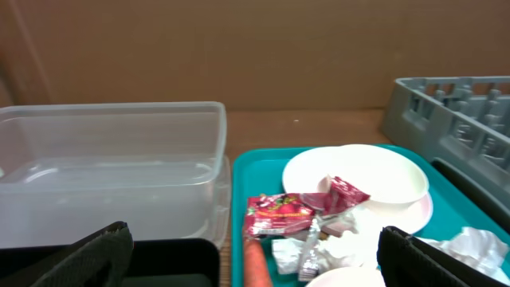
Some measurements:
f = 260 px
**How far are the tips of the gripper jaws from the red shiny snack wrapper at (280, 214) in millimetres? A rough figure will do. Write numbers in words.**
Two hundred six millimetres.

